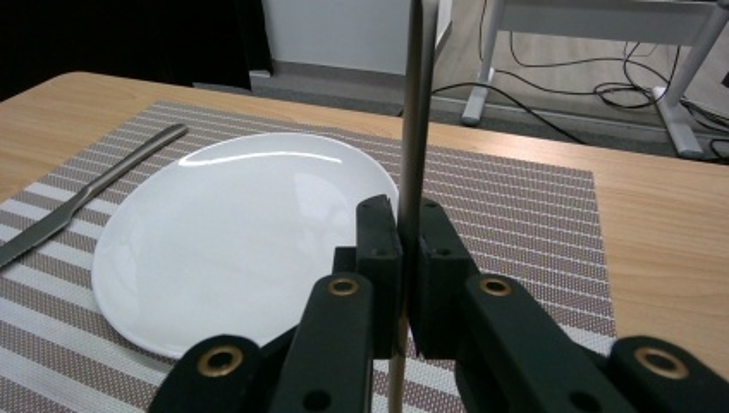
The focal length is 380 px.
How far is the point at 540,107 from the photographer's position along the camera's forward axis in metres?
1.58

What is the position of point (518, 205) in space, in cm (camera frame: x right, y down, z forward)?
(11.5, 0.0, 27.7)

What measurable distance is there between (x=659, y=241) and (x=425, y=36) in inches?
10.40

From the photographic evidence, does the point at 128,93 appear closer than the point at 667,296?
No

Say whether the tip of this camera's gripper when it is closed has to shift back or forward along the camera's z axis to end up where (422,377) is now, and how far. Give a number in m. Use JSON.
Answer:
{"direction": "forward", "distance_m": 0.077}

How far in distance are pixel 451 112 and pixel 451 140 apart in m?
1.31

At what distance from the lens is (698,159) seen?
132.5 cm

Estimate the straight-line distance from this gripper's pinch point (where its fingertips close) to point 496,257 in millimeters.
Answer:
154

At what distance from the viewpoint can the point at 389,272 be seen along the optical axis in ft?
0.25

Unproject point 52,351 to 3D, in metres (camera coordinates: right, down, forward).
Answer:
(-0.173, 0.081, 0.206)

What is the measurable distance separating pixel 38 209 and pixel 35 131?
14.5 centimetres

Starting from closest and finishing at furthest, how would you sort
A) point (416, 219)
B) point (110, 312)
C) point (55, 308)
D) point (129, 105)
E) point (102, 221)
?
point (416, 219) → point (110, 312) → point (55, 308) → point (102, 221) → point (129, 105)

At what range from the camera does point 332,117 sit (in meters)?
0.38

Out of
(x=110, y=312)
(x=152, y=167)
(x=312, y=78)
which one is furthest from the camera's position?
(x=312, y=78)

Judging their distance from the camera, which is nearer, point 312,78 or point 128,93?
point 128,93

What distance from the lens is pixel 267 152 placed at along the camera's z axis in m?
0.32

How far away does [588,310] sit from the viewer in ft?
0.70

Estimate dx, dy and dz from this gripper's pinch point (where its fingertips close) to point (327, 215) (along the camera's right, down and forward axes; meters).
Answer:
(-0.035, 0.001, 0.158)

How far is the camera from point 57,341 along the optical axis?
21.1 centimetres

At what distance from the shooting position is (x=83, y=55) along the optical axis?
110.9 centimetres

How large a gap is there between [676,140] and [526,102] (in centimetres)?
55.1

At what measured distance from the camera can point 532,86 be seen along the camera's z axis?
1.72m

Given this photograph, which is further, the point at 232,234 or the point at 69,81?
the point at 69,81

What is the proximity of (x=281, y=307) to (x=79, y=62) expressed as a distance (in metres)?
1.29

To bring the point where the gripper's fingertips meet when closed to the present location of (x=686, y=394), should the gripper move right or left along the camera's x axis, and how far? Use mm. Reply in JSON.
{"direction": "right", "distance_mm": 34}

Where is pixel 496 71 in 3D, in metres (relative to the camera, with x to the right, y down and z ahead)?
(0.658, -0.670, 1.855)

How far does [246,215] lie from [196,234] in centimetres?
3.6
